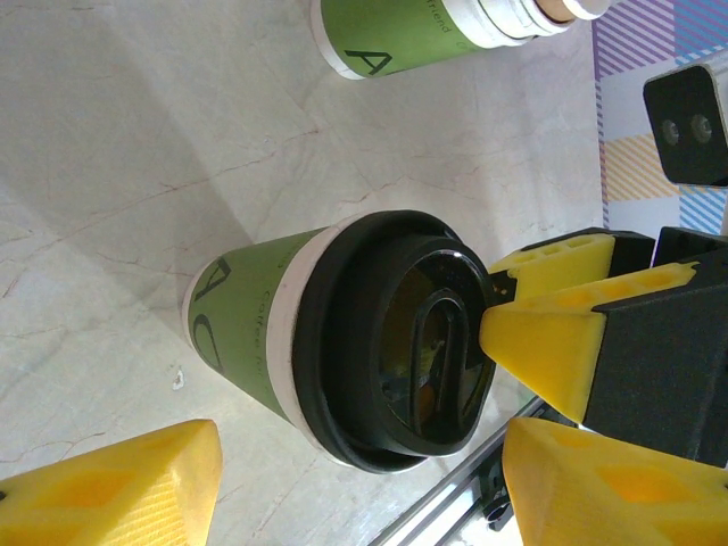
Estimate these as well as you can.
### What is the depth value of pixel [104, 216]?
Approximately 7.6 in.

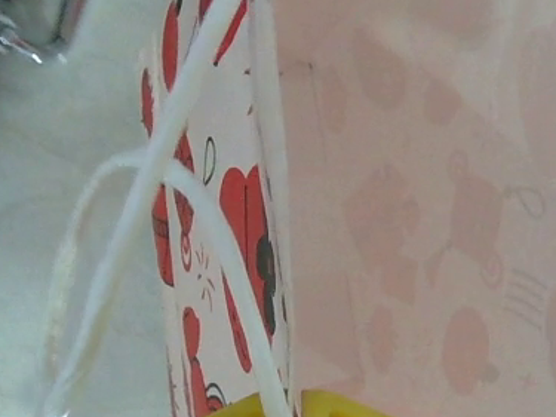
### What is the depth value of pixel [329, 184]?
Approximately 13.1 in.

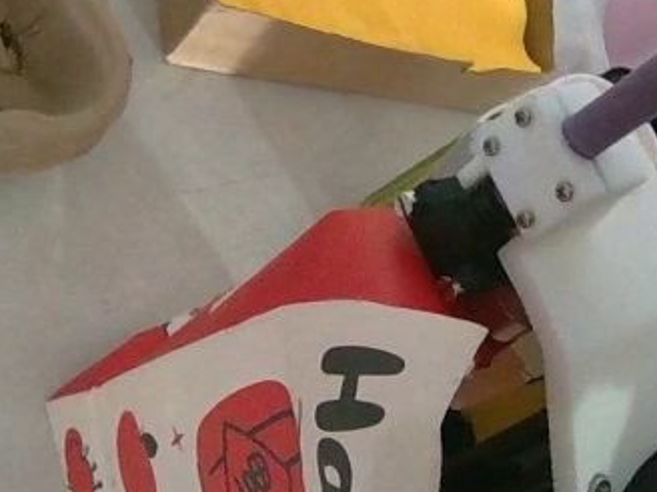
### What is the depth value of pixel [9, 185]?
Approximately 13.0 in.

